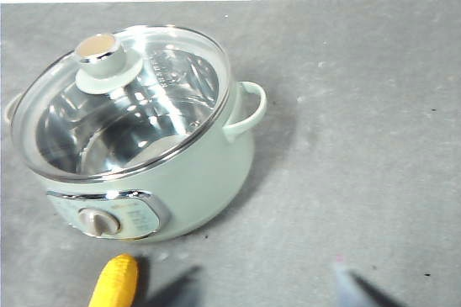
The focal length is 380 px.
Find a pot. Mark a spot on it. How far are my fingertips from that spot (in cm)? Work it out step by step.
Where the fingertips would meet: pixel (275, 273), depth ≈ 13.4 cm
Pot: pixel (139, 135), depth ≈ 49.2 cm
Forward = object depth - fingertip depth = 49.2 - 13.4 = 35.8 cm
Right of the fingertips ≈ -17.7 cm
Down from the fingertips ≈ -11.0 cm
Total distance = √(forward² + right² + down²) = √(35.8² + (-17.7)² + (-11.0)²) = 41.4 cm
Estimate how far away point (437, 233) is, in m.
0.41
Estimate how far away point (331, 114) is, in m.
0.53
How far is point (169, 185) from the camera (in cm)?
36.1
